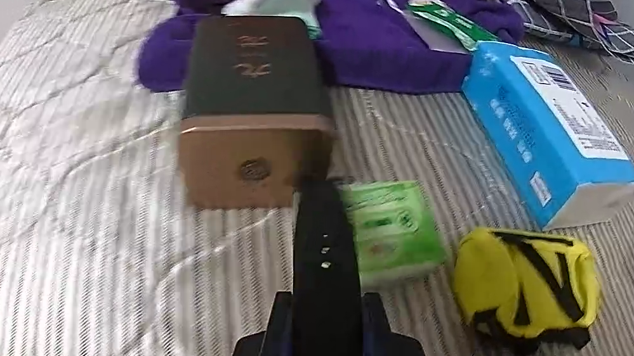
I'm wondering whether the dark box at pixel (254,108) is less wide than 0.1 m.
Yes
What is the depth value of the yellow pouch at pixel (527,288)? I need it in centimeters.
20 cm
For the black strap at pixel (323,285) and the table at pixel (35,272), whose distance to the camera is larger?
The table
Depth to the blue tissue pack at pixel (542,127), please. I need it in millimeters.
233 mm
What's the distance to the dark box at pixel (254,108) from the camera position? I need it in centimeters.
19 cm
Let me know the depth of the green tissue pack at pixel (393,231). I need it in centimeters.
21 cm
